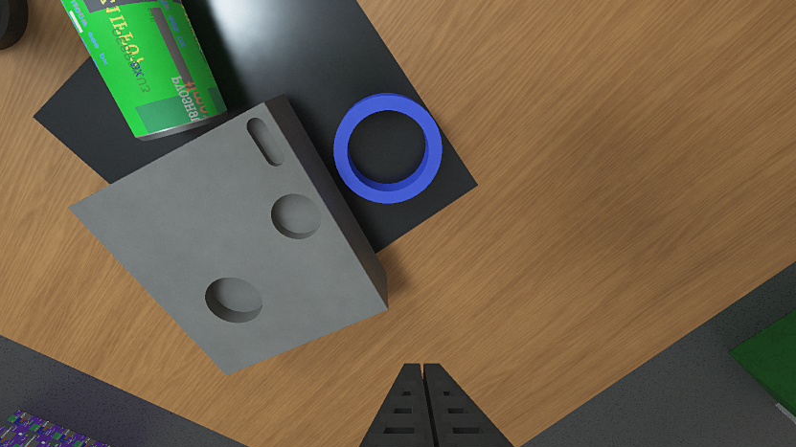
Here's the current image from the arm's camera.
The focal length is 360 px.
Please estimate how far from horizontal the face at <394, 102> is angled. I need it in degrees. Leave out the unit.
0
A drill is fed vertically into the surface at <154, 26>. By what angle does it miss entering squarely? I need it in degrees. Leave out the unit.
45
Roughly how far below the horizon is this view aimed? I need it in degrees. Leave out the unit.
65
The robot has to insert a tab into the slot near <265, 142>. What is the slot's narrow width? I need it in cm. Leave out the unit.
1.5
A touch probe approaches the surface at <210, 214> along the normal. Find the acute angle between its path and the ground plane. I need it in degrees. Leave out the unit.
90
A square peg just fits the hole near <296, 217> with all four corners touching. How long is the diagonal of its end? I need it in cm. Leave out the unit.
4.3
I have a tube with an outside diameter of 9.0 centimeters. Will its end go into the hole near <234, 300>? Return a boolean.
False
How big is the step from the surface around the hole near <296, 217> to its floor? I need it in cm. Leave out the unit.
1.2
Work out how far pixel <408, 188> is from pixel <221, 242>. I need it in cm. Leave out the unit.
17.8
